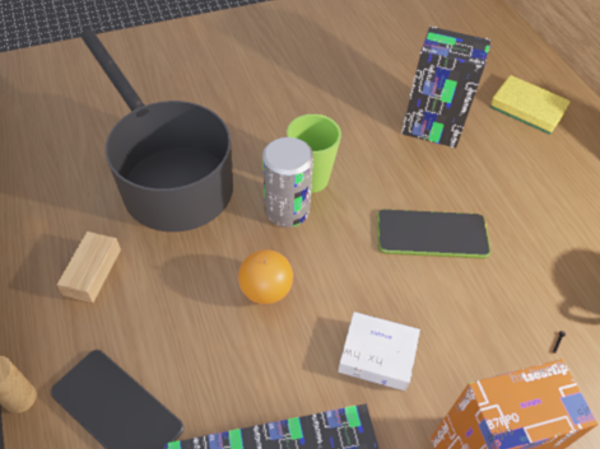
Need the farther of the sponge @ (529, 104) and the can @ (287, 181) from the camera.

sponge

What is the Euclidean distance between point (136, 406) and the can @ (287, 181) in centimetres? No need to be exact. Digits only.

33

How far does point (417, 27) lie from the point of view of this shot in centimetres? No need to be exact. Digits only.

115

